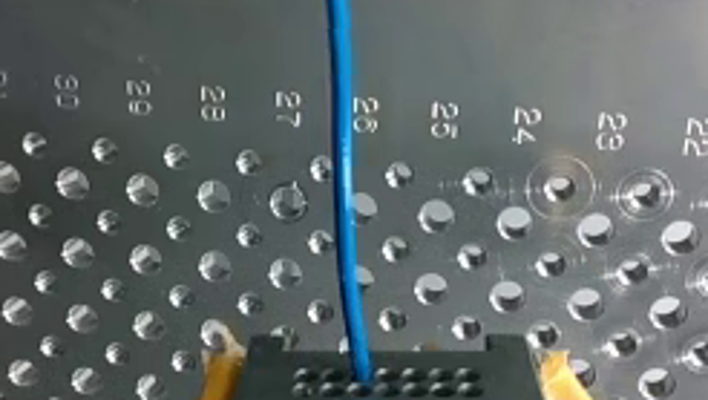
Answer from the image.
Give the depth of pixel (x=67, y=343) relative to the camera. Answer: About 25.4 cm.
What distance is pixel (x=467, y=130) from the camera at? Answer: About 21.5 cm.
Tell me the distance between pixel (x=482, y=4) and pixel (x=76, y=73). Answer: About 10.6 cm.
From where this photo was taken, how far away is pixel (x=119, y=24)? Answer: About 22.6 cm.
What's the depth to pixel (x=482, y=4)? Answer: About 20.7 cm.
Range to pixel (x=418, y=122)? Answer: About 21.7 cm.
